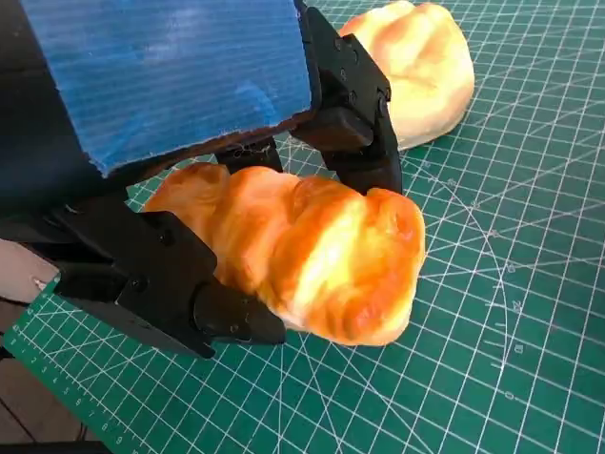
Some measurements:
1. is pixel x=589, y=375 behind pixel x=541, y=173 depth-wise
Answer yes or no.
no
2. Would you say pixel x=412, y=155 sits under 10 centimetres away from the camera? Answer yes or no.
no
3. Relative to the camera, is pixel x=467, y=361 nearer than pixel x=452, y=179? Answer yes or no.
yes
